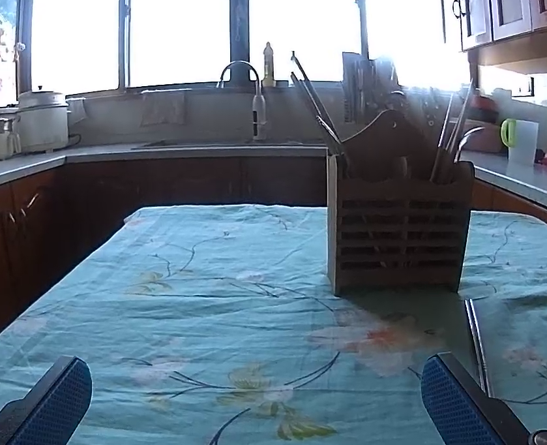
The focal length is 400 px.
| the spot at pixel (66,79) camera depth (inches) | 79.7 |
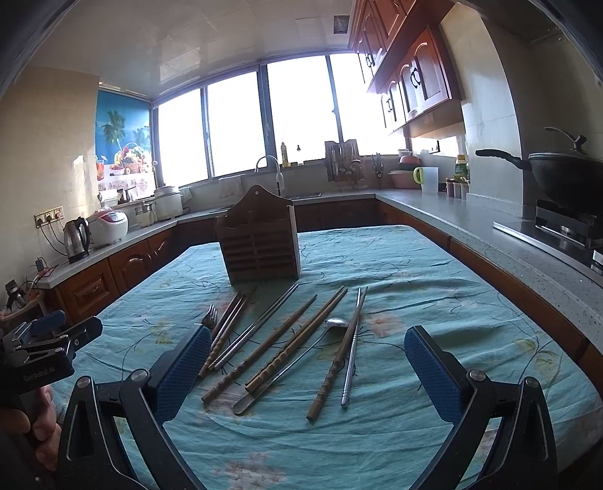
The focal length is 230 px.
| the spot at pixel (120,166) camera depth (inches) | 59.2 |
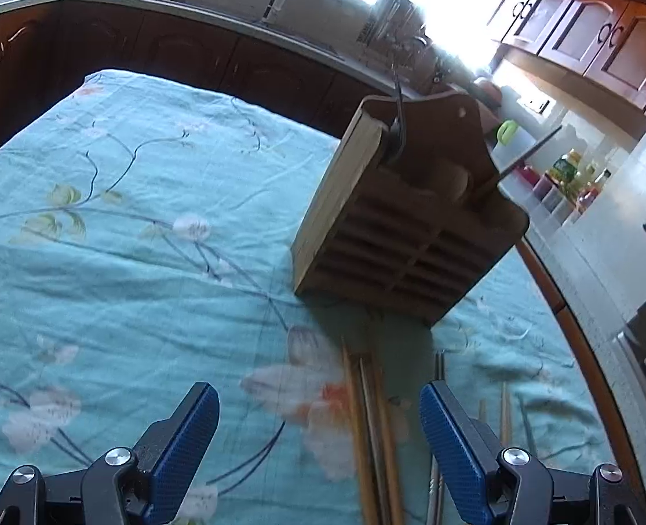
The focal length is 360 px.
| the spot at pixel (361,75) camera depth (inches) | 43.5 |
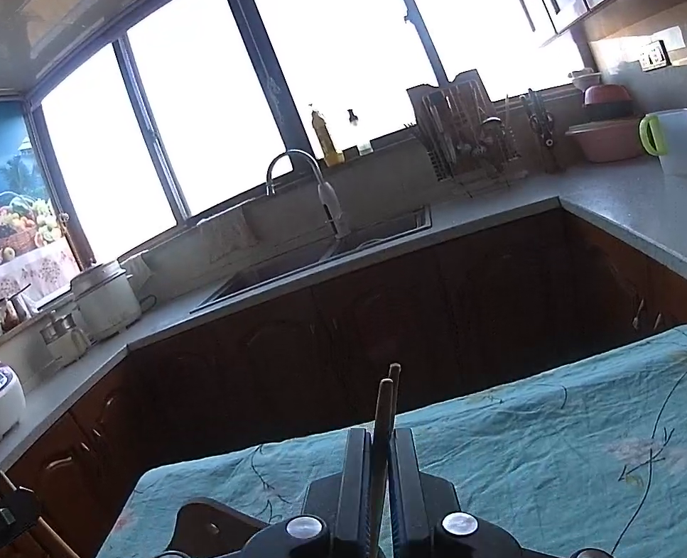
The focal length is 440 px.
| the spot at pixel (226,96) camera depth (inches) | 71.0 |
